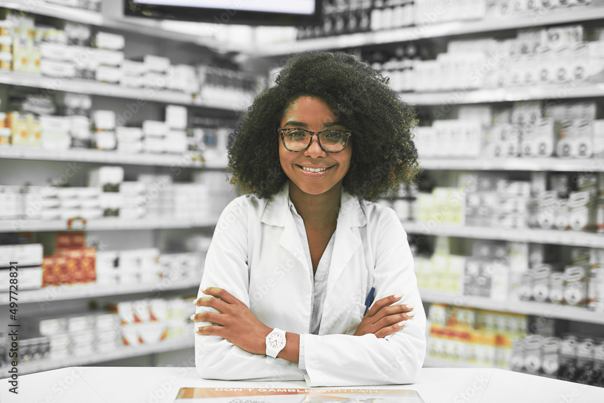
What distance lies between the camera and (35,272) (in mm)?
2732

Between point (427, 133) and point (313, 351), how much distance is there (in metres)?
2.35

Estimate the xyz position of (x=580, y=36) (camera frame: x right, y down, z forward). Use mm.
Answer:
(1729, -1025, 2766)

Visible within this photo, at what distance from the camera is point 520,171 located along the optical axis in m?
3.28

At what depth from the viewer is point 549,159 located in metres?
2.81

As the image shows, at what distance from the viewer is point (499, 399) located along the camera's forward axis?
3.88ft

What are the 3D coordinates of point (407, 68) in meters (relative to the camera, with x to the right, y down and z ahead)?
(0.79, -1.00, 3.34)

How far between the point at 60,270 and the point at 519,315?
3.04 meters

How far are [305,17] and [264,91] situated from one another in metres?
1.50

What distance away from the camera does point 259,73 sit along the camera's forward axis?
14.0ft

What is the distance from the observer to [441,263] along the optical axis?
10.4ft

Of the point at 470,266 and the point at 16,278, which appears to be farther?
the point at 470,266

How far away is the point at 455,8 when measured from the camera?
309 centimetres

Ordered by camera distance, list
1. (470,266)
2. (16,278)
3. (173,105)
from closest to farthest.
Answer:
1. (16,278)
2. (470,266)
3. (173,105)

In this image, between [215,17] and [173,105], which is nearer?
[215,17]

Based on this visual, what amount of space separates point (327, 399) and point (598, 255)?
2.37 m

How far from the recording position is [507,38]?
3.38 m

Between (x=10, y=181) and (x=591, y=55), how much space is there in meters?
3.79

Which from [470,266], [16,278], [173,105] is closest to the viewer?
[16,278]

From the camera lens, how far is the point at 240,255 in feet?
5.12

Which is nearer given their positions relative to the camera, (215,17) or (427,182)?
(215,17)

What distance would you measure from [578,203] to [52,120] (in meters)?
3.35

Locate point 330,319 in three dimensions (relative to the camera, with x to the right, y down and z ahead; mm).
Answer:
(97, 408, 1540)
